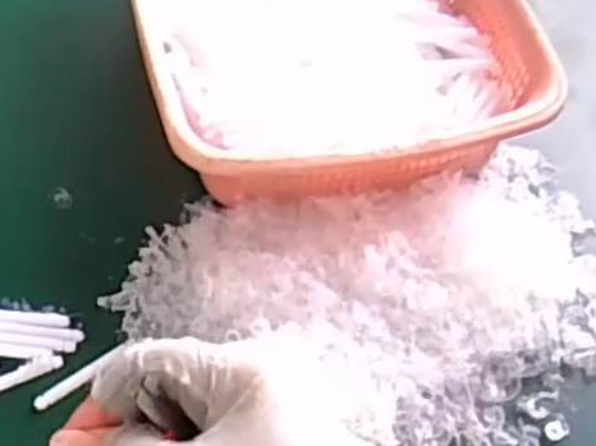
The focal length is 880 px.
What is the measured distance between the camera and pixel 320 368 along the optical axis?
0.41 m

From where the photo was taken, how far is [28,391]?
16.76 inches

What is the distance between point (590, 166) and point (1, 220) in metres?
0.34

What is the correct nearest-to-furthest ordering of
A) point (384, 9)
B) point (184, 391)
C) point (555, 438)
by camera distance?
point (184, 391) < point (555, 438) < point (384, 9)

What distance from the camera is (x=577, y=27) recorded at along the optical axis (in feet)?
1.98

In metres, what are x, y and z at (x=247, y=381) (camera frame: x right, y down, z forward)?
(-0.018, 0.054, 0.301)

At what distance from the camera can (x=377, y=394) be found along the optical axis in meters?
0.42

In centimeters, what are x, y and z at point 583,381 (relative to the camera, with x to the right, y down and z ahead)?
(14.0, 7.8, 45.1)

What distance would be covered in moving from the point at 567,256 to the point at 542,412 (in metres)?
0.09

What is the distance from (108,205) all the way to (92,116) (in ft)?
0.28

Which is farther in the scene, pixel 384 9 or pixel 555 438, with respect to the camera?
pixel 384 9

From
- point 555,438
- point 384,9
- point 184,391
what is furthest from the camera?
point 384,9

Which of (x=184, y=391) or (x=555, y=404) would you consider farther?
(x=555, y=404)

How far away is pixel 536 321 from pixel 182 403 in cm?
22.1

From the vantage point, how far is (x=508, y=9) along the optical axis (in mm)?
521

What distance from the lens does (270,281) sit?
0.44m

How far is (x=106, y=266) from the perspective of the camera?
472 mm

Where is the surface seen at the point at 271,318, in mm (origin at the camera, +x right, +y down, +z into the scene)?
(-13, 47, 436)

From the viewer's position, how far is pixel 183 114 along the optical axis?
18.35 inches

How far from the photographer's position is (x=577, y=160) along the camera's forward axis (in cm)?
53.4

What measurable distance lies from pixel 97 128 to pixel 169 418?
291mm

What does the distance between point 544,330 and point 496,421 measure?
55mm
